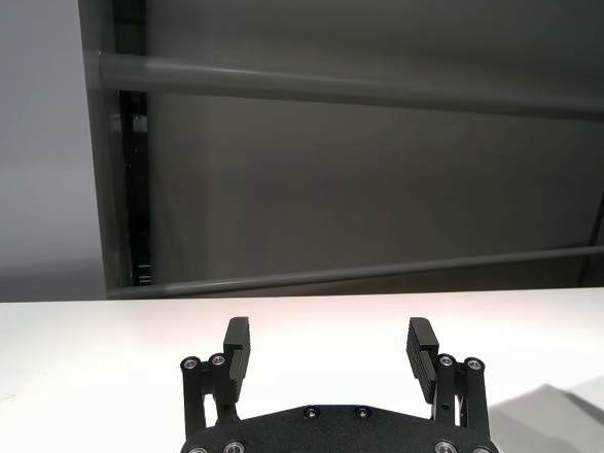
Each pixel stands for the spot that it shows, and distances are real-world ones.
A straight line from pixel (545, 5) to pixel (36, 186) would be 1111 millimetres long.
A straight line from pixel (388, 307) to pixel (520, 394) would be 159 millimetres long.
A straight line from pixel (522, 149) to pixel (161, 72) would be 934 millimetres long.
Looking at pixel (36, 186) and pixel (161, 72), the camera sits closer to pixel (36, 186).
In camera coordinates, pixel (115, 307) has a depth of 427 millimetres.
